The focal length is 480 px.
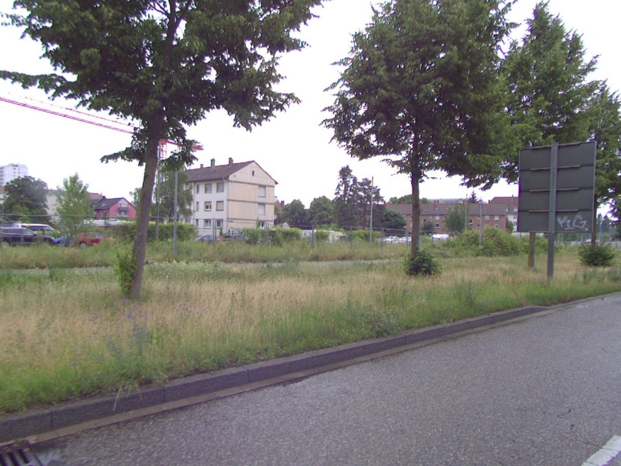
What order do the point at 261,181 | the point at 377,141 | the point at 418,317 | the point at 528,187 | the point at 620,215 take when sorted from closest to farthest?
the point at 418,317 < the point at 377,141 < the point at 528,187 < the point at 620,215 < the point at 261,181

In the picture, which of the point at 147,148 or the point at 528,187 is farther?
the point at 528,187

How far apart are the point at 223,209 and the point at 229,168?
6695mm

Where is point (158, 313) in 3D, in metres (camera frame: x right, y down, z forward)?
(-2.22, 1.13, 6.75)

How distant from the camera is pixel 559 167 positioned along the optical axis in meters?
17.7

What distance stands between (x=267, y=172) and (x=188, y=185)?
1352 centimetres

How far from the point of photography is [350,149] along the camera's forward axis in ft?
49.1

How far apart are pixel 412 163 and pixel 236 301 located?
9.70 meters

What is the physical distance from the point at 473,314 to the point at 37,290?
849cm

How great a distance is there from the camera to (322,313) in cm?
751

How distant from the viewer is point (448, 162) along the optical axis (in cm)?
1737

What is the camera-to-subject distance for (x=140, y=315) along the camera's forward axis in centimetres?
728

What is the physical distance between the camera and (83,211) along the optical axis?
33497 millimetres

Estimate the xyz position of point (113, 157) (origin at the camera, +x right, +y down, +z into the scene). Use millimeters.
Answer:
(-4469, -1657, 10415)

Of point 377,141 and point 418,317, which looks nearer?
point 418,317

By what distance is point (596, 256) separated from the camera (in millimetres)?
30233

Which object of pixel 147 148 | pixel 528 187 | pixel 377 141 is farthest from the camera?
pixel 528 187

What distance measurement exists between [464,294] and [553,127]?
1656cm

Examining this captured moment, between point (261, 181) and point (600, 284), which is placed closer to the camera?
point (600, 284)

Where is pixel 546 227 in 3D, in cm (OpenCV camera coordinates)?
(840, -17, 1810)

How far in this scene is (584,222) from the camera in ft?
56.7

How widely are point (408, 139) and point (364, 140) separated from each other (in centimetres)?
286

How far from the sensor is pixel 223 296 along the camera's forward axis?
8697mm
